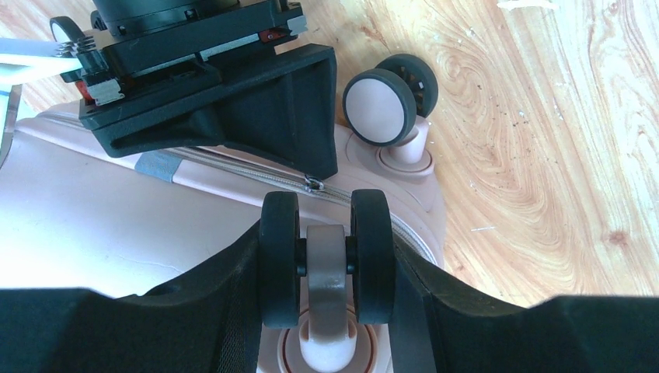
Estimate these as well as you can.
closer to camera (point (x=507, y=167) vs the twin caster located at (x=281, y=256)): The twin caster located at (x=281, y=256).
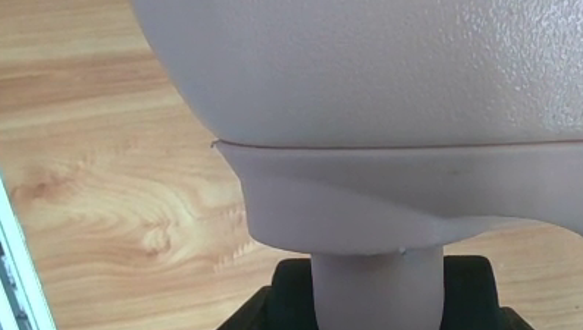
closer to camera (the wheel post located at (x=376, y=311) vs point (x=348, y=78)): Point (x=348, y=78).
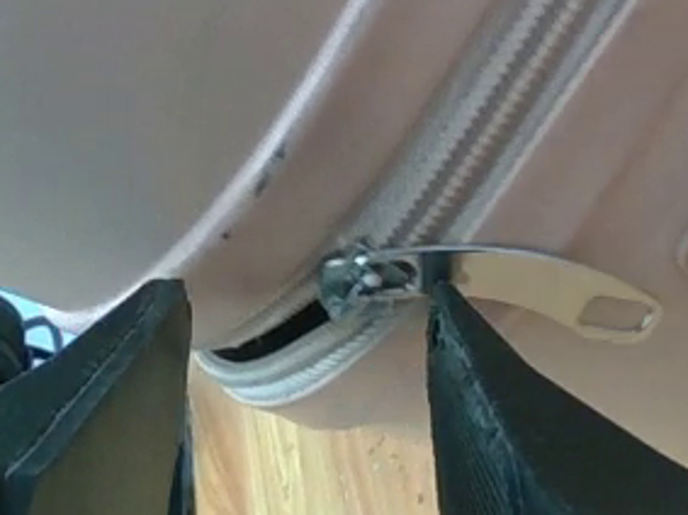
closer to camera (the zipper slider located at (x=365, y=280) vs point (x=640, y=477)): Point (x=640, y=477).
